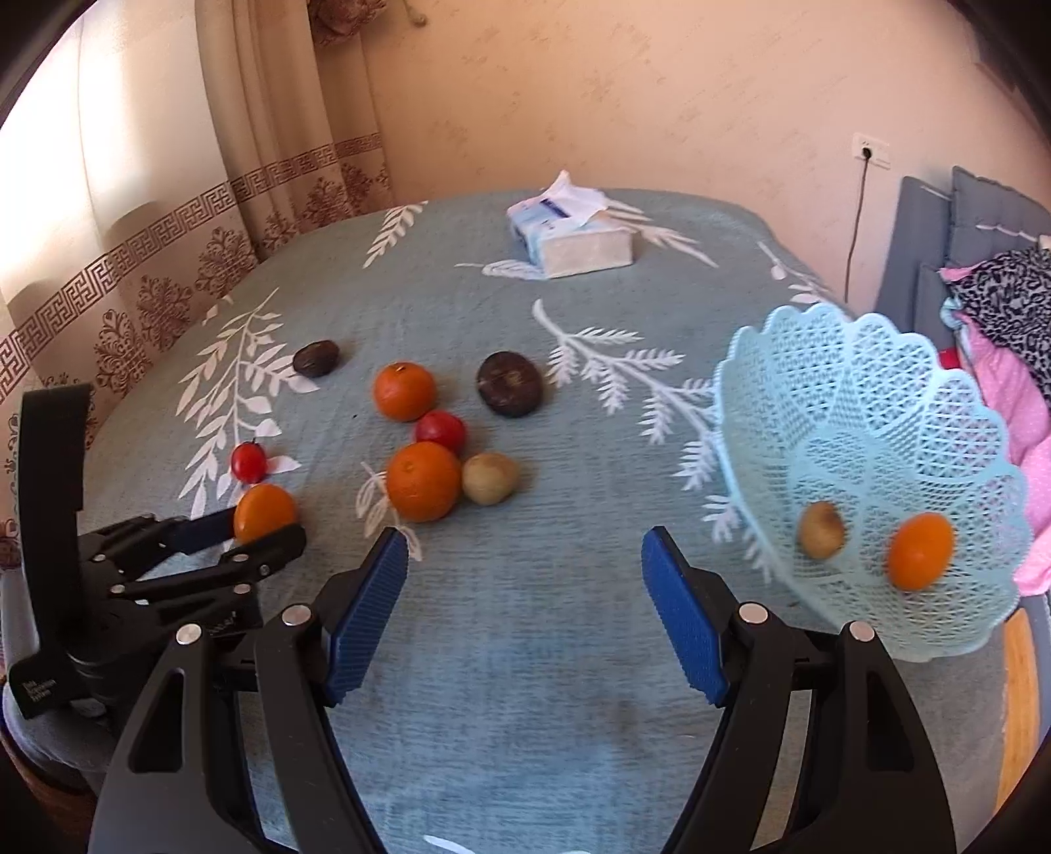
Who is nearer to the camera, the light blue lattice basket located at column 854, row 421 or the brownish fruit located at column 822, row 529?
brownish fruit
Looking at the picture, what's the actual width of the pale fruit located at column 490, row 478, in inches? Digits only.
1.2
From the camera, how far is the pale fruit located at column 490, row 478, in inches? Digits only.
7.5
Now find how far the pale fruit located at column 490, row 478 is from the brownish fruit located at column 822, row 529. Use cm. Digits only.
16.1
